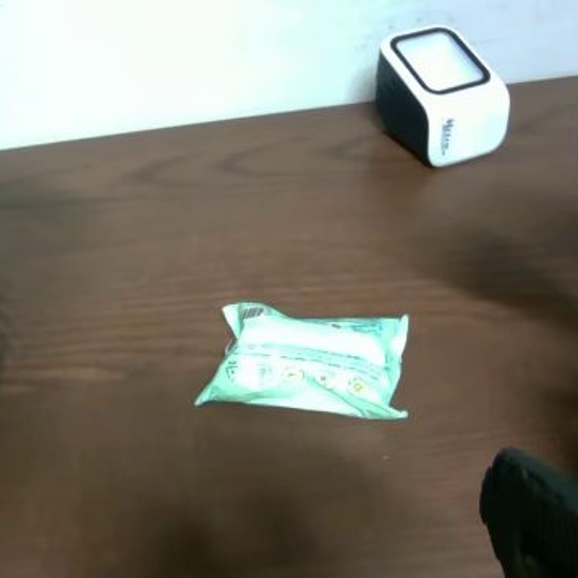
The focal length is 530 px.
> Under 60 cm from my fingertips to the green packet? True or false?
True
